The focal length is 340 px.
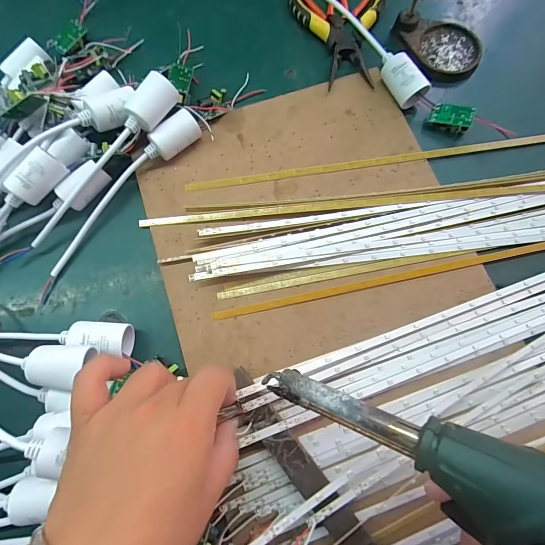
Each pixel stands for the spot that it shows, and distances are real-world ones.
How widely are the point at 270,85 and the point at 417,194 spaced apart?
0.605 feet

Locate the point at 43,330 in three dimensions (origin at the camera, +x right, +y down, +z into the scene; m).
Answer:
(-0.192, 0.048, 0.289)

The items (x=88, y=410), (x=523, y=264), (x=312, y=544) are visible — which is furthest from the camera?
(x=523, y=264)

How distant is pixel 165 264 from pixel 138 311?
0.046m

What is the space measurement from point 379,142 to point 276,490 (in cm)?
31.0

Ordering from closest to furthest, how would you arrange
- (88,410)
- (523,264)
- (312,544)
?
(88,410) < (312,544) < (523,264)

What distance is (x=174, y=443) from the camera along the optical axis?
6.70 inches

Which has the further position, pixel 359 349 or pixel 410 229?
pixel 410 229

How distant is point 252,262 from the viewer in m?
0.282

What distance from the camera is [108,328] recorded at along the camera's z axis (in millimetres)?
266

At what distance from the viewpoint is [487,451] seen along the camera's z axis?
15.5 centimetres

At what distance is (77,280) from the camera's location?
301 millimetres

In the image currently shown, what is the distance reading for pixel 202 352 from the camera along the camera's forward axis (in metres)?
0.279

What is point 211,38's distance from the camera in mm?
360

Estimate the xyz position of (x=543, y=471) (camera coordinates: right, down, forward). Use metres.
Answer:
(0.113, 0.083, 0.144)

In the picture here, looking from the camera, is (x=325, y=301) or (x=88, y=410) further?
(x=325, y=301)

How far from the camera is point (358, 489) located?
23.3 cm

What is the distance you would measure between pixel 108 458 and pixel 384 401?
0.194 meters

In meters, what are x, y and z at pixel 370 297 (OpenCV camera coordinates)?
(0.083, 0.022, 0.293)

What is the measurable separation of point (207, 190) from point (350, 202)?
0.130m

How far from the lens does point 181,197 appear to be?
315mm

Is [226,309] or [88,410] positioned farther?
[226,309]

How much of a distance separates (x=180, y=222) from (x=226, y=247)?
5.4cm
